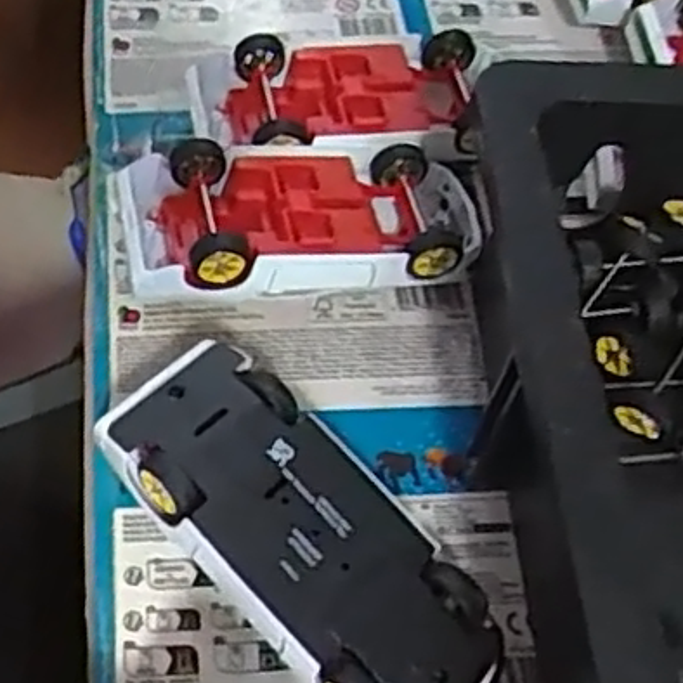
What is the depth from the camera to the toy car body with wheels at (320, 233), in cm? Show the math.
Edge pixels: (122, 228), (478, 217)
Actual span across the line of sight ≈ 12.9 cm
Apparent span = √((478 - 122)² + (228 - 217)²) = 356 px
Focal length ≈ 1050 px
Depth = focal length · actual span / apparent span = 1050 · 12.9 / 356 = 38.0 cm
